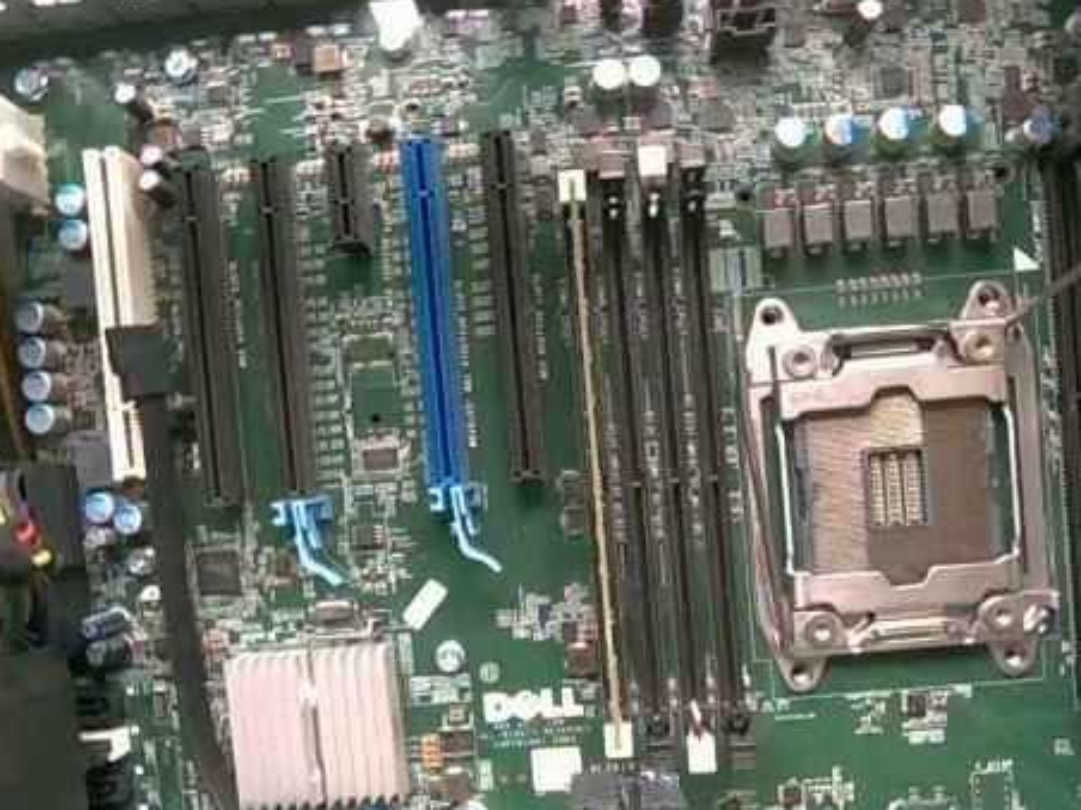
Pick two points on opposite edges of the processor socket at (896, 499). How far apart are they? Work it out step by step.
Physical size ≈ 8.3 cm
Endpoints: (883, 328), (908, 648)
Size in pixels = √((908 - 883)² + (648 - 328)²) = 321 px
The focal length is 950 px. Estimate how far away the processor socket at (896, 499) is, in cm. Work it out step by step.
Distance = focal length · physical size / size in pixels = 950 · 8.3 / 321 = 24.6 cm
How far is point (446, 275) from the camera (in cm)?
24.6
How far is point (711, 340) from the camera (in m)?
0.244
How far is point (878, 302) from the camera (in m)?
0.246
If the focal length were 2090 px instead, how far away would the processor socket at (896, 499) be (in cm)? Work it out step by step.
Distance = focal length · physical size / size in pixels = 2090 · 8.3 / 321 = 54.0 cm
